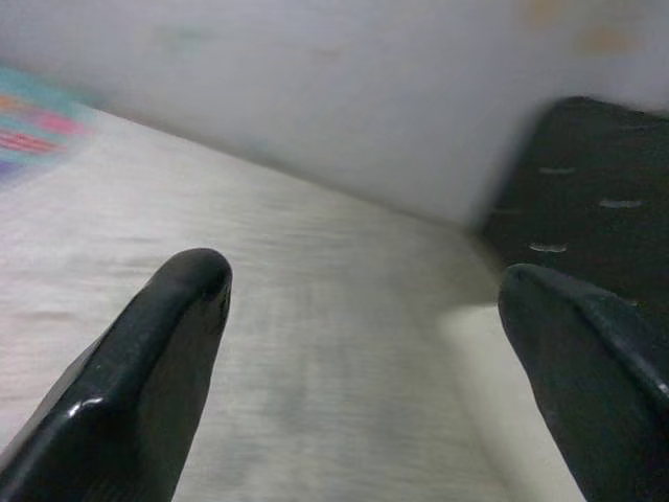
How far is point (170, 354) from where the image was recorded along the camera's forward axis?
0.223ft

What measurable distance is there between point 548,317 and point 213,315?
68mm

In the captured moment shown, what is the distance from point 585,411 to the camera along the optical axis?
0.072 metres

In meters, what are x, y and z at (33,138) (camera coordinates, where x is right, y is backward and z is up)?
(-0.658, -0.910, 0.242)

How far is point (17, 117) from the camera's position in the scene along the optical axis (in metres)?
0.956

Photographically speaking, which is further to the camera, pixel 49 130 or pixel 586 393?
pixel 49 130

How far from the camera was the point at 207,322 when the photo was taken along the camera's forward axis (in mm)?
85

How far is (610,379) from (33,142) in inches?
43.71

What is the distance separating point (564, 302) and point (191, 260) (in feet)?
0.242

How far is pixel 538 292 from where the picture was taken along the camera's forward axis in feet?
0.285

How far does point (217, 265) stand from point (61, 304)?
58.4 cm

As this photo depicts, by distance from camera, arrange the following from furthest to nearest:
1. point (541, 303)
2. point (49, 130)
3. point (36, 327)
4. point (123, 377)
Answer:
point (49, 130), point (36, 327), point (541, 303), point (123, 377)

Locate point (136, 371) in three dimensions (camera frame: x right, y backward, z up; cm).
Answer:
(-2.9, -6.0, -1.7)

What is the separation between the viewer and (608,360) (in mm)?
66

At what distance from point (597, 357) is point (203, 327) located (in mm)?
70

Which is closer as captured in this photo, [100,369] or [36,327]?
[100,369]

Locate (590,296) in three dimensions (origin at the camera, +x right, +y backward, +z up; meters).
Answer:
(0.045, -0.076, -0.008)

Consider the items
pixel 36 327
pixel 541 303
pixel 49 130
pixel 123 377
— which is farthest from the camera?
pixel 49 130

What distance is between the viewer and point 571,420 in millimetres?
76

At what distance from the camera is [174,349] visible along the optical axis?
0.226 feet

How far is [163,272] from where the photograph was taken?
8.5 centimetres
